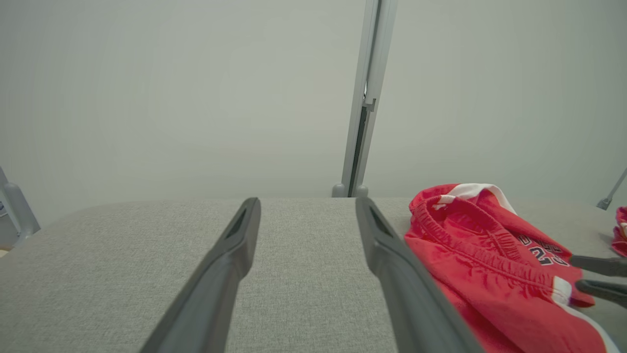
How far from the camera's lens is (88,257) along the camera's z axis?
0.265 metres

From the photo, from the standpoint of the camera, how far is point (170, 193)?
0.723 m

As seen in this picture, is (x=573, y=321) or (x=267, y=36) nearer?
(x=573, y=321)

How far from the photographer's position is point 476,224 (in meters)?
0.307

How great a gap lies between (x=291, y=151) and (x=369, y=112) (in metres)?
0.251

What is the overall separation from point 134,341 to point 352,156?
0.657 metres

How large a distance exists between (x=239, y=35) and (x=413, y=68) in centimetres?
45.2

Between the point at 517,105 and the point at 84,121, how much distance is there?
1.225 meters

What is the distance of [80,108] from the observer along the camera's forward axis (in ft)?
1.903

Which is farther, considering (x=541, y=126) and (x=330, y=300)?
(x=541, y=126)

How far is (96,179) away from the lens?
0.672 meters

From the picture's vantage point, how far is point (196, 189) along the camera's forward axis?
0.727 meters

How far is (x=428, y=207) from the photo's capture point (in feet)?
1.071

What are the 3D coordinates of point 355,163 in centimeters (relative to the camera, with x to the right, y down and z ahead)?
(13.3, -7.6, 77.3)

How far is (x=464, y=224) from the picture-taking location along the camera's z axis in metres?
0.314

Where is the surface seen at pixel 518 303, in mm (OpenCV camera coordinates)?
(170, 97, 192)

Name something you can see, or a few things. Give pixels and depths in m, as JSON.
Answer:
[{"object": "pale wall", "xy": [171, 97], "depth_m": 0.602}]
